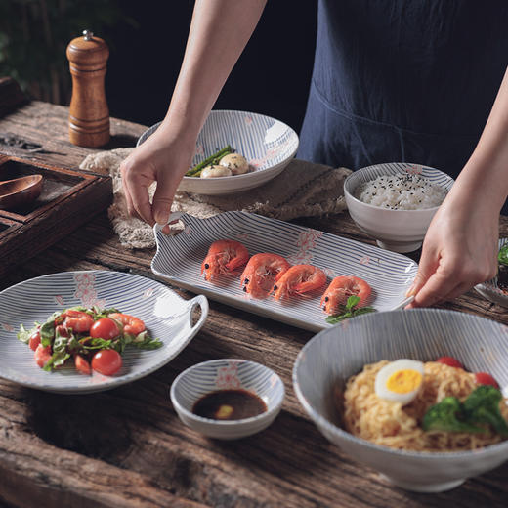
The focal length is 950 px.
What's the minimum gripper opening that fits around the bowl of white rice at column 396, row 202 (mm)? 112
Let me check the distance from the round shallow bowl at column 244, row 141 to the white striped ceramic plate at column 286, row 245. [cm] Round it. 26
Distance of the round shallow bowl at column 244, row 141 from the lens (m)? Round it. 1.31
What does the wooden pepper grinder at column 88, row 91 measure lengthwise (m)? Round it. 0.16
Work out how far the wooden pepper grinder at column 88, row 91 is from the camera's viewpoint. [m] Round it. 1.30
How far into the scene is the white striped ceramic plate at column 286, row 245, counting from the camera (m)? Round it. 1.10
